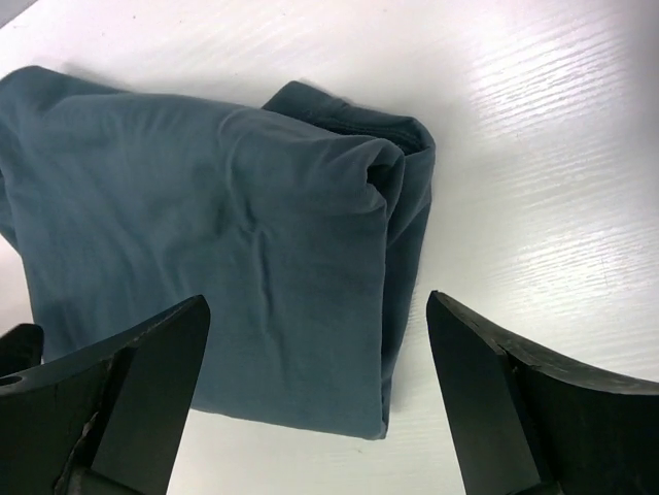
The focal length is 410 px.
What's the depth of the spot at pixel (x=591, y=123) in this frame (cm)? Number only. 19.0
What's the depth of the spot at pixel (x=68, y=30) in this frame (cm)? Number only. 24.2
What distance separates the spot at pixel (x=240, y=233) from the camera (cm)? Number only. 21.1
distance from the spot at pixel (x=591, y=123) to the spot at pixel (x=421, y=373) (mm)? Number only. 165
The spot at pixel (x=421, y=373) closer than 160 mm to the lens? No.
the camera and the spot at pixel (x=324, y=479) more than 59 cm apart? No.
